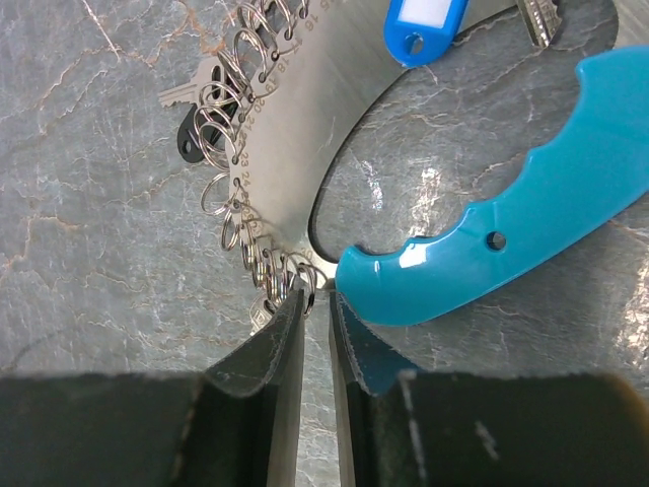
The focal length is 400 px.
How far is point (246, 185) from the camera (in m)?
0.175
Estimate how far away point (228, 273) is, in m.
0.191
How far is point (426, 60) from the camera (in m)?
0.124
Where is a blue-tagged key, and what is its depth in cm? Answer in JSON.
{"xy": [420, 29], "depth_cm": 11.9}
